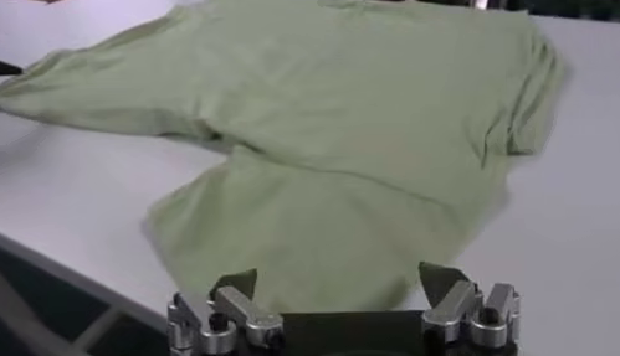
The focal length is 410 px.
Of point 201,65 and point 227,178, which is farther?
point 201,65

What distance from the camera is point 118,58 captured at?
552 mm

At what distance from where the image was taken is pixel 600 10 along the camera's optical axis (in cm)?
105.8

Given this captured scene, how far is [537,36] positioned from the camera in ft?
1.637

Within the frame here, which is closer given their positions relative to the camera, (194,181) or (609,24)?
(194,181)

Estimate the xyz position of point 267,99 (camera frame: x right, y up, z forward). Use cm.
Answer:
(-4.4, 8.1, 43.5)

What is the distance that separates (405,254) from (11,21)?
790 mm

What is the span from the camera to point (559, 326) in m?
0.215

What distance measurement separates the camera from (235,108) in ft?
1.396

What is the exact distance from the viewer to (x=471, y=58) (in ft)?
1.545

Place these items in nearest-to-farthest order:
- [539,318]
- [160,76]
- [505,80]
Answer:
[539,318]
[505,80]
[160,76]

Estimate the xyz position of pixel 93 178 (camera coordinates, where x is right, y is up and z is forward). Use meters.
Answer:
(-0.183, 0.000, 0.357)

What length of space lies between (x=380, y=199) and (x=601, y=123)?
0.223 meters

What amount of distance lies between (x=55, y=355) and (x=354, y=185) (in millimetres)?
598

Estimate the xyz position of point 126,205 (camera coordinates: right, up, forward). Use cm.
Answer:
(-14.2, -2.1, 32.6)

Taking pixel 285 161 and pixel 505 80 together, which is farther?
pixel 505 80

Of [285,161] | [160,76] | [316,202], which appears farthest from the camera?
[160,76]

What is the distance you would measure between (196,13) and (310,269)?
0.555 meters

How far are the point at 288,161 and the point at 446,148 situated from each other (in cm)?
13.4

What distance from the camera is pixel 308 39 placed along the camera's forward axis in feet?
1.813

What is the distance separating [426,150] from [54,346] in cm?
64.6

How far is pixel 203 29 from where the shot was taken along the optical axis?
2.014 ft

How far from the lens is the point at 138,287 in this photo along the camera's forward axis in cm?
26.3
